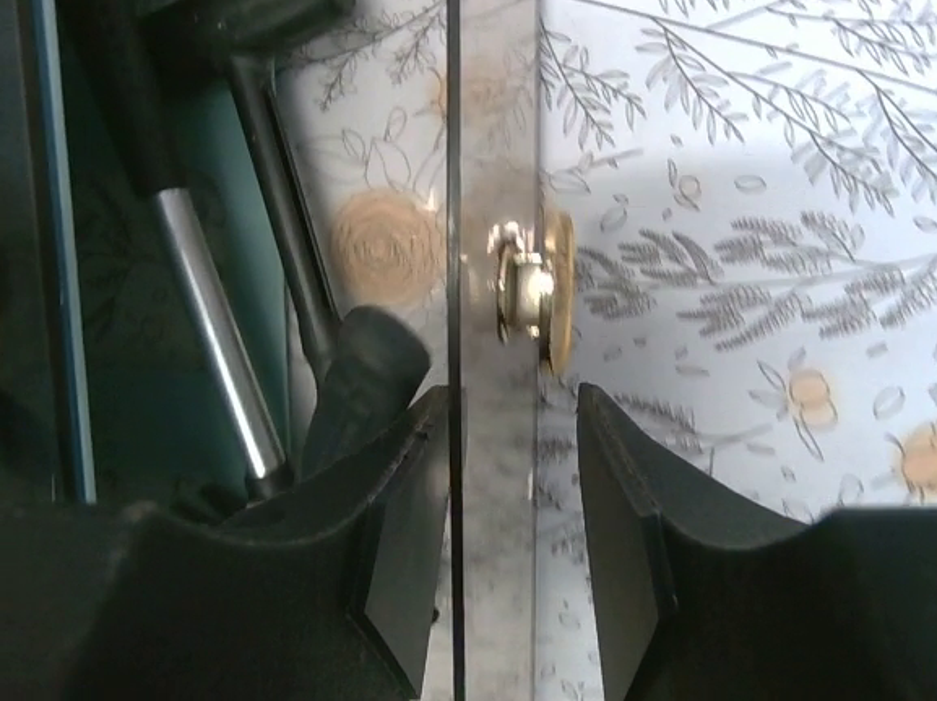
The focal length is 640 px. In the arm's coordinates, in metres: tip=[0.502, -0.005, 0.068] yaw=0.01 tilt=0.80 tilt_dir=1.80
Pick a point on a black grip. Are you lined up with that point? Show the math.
Black grip: at (94, 7)
Where the gripper would land if it went straight down: (554, 365)
Offset right in the image ~ -0.123 m
Offset up in the image ~ 0.103 m
Image right, in the arm's axes = (cos(yaw), sin(yaw)) = (cos(0.01), sin(0.01)) = (1.000, 0.010)
Image up, in the arm's axes = (-sin(yaw), cos(yaw)) = (-0.010, 1.000)
Move = offset right * image right + offset up * image up = -0.123 * (1.000, 0.010) + 0.103 * (-0.010, 1.000) = (-0.124, 0.102) m
Target = tip + move = (0.502, -0.005) + (-0.124, 0.102) = (0.378, 0.097) m
Length of the move = sqrt((-0.124)**2 + 0.102**2) = 0.161 m
Lined up (within 0.02 m)? 0.161 >= 0.02, so no
